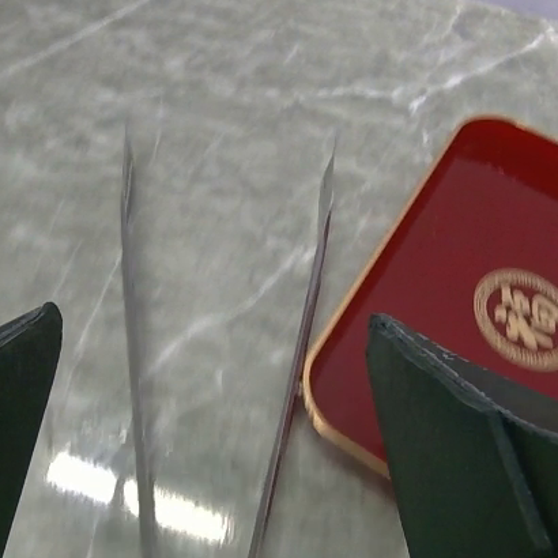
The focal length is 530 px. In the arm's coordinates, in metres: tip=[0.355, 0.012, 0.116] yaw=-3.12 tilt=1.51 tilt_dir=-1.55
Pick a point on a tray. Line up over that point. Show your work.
Tray: at (526, 256)
Going straight down, the gripper lands at: (197, 436)
Error right in the image: about 0.177 m
Error up in the image: about 0.104 m
Image right, in the arm's axes = (cos(yaw), sin(yaw)) = (cos(-3.12), sin(-3.12)) = (-1.000, -0.022)
Image up, in the arm's axes = (-sin(yaw), cos(yaw)) = (0.022, -1.000)
Move = error right * image right + error up * image up = 0.177 * (-1.000, -0.022) + 0.104 * (0.022, -1.000) = (-0.175, -0.108) m
Goal = tip + move = (0.355, 0.012) + (-0.175, -0.108) = (0.180, -0.096) m
Distance to move = sqrt((-0.175)^2 + (-0.108)^2) = 0.206 m
Lined up before moving (within 0.02 m)? 0.206 >= 0.02, so no
